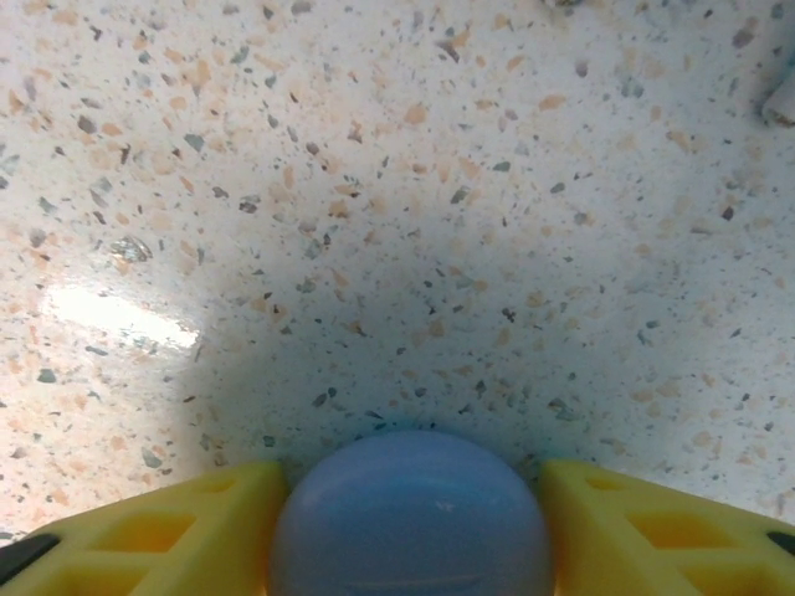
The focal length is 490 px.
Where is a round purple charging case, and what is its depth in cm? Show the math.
Position in the image: (410, 498)
Edges: (282, 513), (540, 513)
Apparent span = 540 - 282 = 258 px
True span: about 4.2 cm
Distance from the camera = focal length * true span / apparent span = 490 * 4.2 / 258 = 8.0 cm
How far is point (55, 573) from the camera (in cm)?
5.6
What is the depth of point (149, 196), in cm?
7.7
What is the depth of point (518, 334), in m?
0.09
